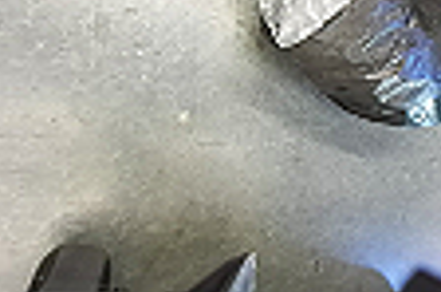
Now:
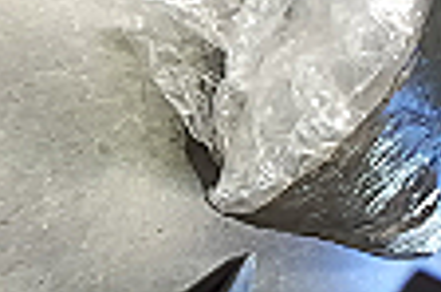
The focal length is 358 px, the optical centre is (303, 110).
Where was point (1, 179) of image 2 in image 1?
[160, 28]
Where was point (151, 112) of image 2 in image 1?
[241, 10]
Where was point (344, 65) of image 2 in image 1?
out of view
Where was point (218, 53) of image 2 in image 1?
out of view
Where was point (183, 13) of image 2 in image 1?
out of view
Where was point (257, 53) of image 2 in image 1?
out of view
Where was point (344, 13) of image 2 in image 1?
out of view
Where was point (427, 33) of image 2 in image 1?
out of view
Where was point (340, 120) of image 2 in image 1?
out of view
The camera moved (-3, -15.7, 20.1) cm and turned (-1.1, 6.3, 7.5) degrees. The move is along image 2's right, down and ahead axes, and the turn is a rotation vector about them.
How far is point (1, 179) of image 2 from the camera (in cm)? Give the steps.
Same point in image 1: (160, 28)
Lens distortion: small
Without the rotation = (160, 28) rotated by (1.1, -6.3, -7.5) degrees = (101, 39)
Shift in y = 39 − 179 = -140 px
Pixels from centre = 39 − 110 = -71 px
Depth = (focal length × move down − pixels from centre × move ahead) / shift = (358 × (-15.7) − (-71) × 20.1) / (-140) = (-5620.6 − (-1427.1)) / (-140) = -4193.5 / (-140) = 30.0 cm
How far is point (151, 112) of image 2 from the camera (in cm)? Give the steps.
Same point in image 1: (241, 10)
Lens distortion: small
Without the rotation = (241, 10) rotated by (1.1, -6.3, -7.5) degrees = (186, 12)
Shift in y = 12 − 112 = -100 px
Pixels from centre = 12 − 110 = -98 px
Depth = (focal length × move down − pixels from centre × move ahead) / shift = (358 × (-15.7) − (-98) × 20.1) / (-100) = (-5620.6 − (-1969.8)) / (-100) = -3650.8 / (-100) = 36.5 cm
